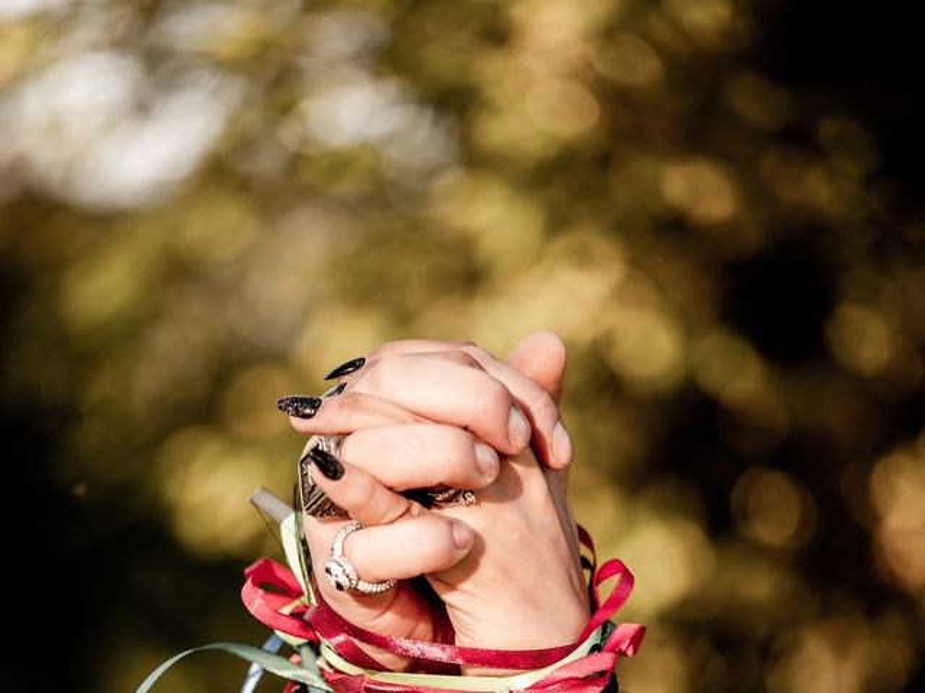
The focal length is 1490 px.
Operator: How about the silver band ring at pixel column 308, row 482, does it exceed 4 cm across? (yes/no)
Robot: No
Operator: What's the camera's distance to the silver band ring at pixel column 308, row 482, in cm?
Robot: I'd estimate 63 cm.
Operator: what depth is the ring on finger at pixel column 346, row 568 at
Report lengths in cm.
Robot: Roughly 60 cm from the viewpoint.
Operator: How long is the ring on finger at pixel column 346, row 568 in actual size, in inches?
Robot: Approximately 1 in.
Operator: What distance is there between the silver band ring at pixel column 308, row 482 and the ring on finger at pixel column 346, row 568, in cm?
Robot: Roughly 5 cm.
